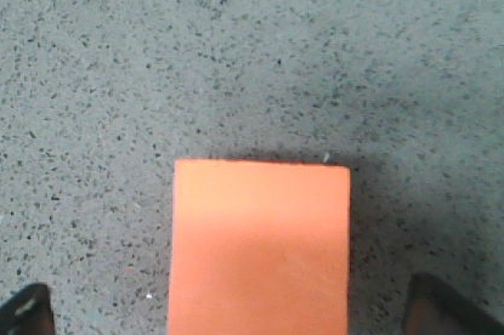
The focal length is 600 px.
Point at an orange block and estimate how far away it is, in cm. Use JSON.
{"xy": [260, 228], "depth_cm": 19.7}
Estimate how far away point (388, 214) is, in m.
0.260
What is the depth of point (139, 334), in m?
0.247
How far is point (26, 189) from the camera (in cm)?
25.9
